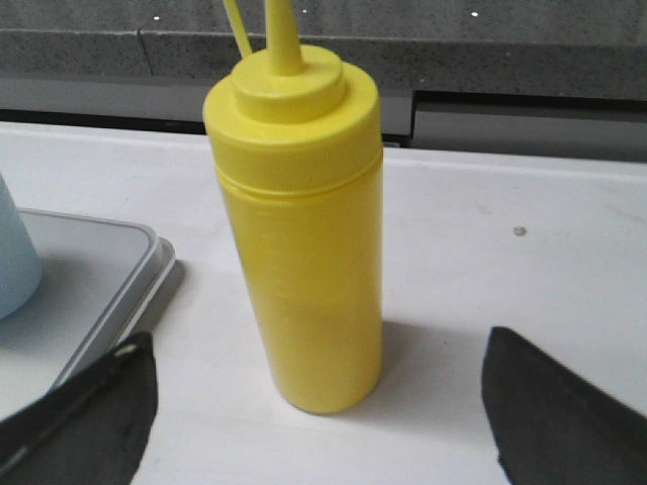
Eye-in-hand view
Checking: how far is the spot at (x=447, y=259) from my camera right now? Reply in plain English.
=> Its depth is about 33.3 cm.
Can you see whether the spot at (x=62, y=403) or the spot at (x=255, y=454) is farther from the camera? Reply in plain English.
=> The spot at (x=255, y=454), it's more distant.
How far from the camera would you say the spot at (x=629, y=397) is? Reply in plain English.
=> The spot at (x=629, y=397) sits about 25.5 cm away.
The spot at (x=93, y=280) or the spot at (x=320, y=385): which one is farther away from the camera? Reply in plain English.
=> Probably the spot at (x=93, y=280).
